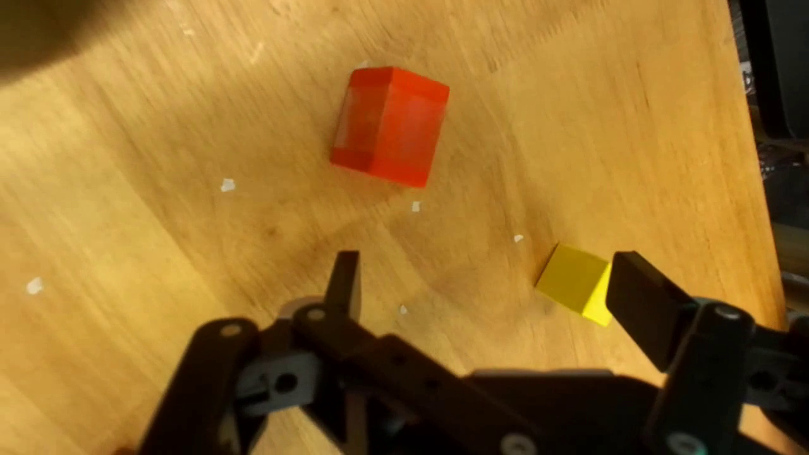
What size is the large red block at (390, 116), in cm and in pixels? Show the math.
Actual size: about 3.9 cm
Edges: (376, 176), (403, 69)
Size in the image = sqrt((403 - 376)^2 + (176 - 69)^2) = 110 px
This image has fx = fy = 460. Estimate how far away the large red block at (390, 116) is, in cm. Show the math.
Distance = focal length * actual size / size in the image = 460 * 3.9 / 110 = 16.3 cm
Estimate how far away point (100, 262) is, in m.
0.176
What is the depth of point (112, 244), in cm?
17.6
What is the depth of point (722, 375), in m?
0.086
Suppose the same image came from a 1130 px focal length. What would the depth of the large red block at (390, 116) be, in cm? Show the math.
Distance = focal length * actual size / size in the image = 1130 * 3.9 / 110 = 40.1 cm
